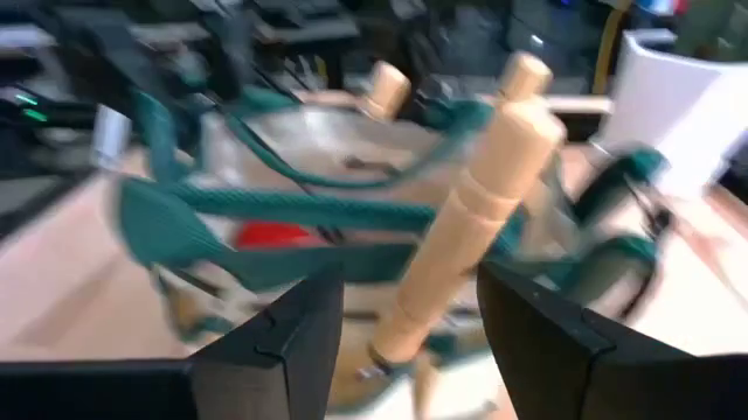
[request] In the image from the wrist camera, what shift lines the gripper up on the wooden handle at <473, 210>, in mm? Use a full sentence.
[reply] The sideways and vertical offset from the gripper's axis to the wooden handle at <473, 210> is 13 mm to the right and 22 mm up.
